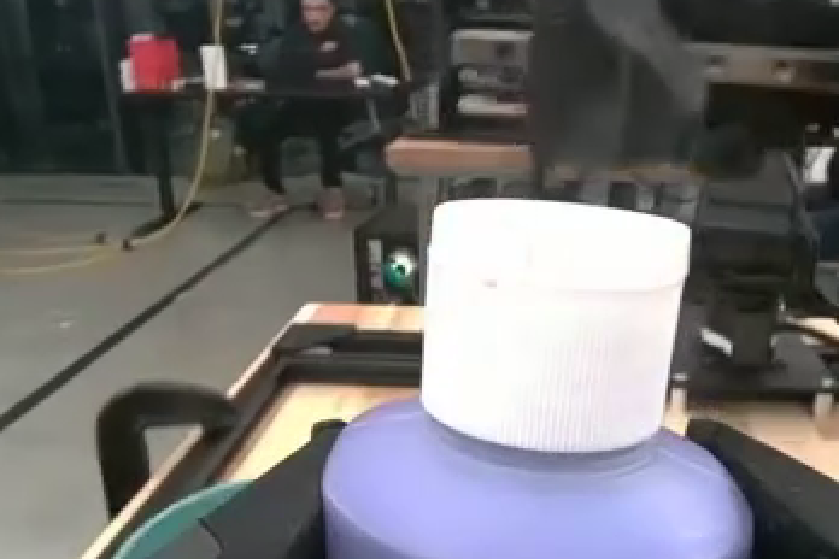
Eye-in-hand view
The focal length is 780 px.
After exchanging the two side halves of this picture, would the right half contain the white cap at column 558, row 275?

No

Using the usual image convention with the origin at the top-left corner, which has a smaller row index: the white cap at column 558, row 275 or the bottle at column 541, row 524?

The white cap

